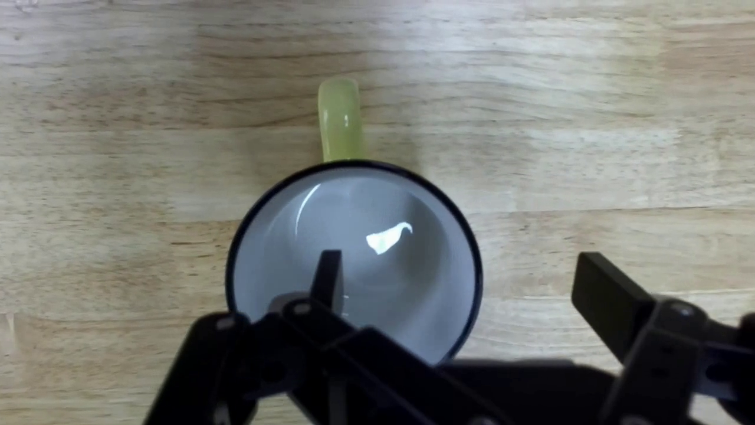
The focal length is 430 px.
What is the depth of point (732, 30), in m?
0.227
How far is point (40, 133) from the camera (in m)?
0.228
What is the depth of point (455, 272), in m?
0.183
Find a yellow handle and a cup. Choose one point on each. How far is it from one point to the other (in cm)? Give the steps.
Yellow handle: at (342, 134), depth ≈ 16.1 cm
Cup: at (355, 205), depth ≈ 23.3 cm
Difference across the image ≈ 2.5 cm
Depth difference = 23.3 - 16.1 = 7.2 cm
Total distance = sqrt(difference across the image^2 + depth difference^2) = sqrt(2.5^2 + 7.2^2) = 7.6 cm
